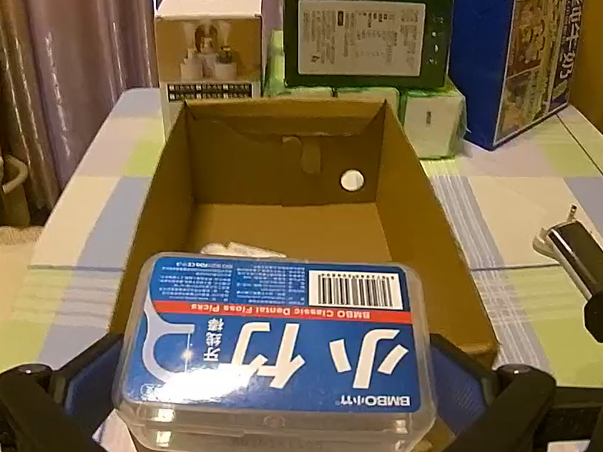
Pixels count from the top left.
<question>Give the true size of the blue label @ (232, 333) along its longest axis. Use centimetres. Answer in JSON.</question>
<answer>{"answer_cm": 7.4}</answer>
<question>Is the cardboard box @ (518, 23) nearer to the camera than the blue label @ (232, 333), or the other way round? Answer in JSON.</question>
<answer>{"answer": "blue label"}</answer>
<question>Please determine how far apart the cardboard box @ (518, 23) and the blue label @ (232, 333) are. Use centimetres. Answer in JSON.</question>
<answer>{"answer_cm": 64.7}</answer>
